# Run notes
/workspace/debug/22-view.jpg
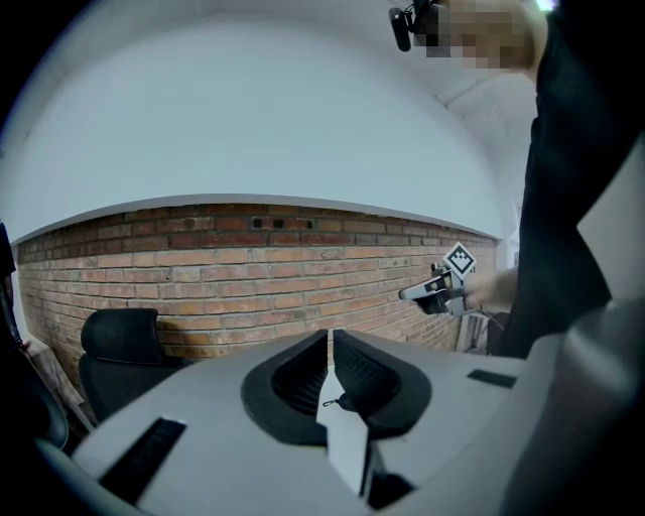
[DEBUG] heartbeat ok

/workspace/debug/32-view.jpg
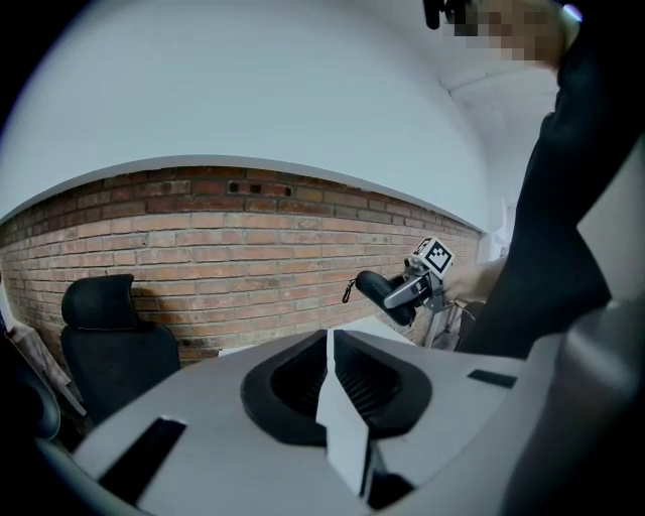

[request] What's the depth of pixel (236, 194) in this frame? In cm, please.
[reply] 47 centimetres.
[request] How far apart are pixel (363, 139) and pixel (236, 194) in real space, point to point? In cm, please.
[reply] 52 centimetres.
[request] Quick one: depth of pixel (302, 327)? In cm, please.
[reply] 67 centimetres.
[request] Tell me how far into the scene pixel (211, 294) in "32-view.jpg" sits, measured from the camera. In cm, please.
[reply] 48 centimetres.
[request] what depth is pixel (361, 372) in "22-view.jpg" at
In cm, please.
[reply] 7 centimetres.
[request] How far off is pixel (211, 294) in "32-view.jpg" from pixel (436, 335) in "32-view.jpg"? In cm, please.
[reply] 228 centimetres.
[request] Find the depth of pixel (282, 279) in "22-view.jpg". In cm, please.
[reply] 55 centimetres.
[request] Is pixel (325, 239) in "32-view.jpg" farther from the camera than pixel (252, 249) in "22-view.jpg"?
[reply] Yes.
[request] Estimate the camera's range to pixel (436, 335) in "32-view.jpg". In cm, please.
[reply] 153 centimetres.
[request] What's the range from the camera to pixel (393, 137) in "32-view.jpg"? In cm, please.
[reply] 55 centimetres.
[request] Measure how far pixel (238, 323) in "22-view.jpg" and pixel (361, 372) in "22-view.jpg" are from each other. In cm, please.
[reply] 56 centimetres.
